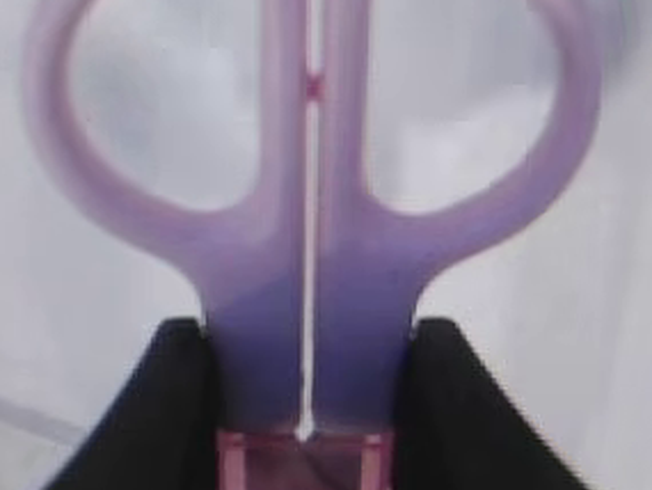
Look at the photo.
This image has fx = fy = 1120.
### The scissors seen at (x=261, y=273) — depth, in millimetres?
114 mm.

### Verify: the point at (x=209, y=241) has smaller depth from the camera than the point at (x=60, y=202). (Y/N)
Y.

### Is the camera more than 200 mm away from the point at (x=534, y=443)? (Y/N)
N.

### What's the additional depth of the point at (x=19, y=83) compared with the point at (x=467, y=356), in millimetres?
66 mm.

